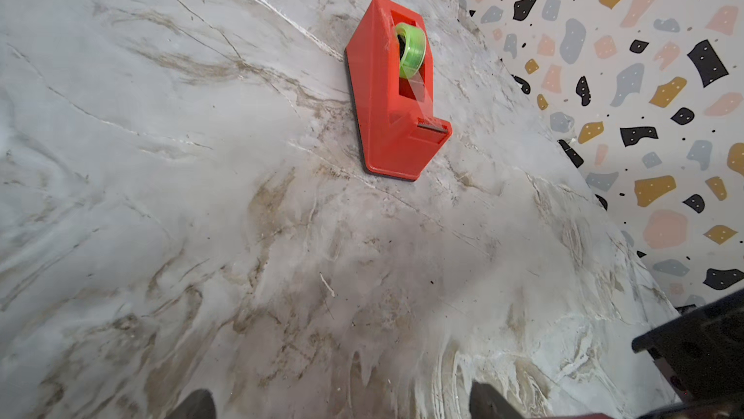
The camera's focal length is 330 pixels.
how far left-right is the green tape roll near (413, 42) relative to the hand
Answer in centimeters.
6.7 centimeters right
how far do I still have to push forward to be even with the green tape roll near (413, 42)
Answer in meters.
~0.263 meters
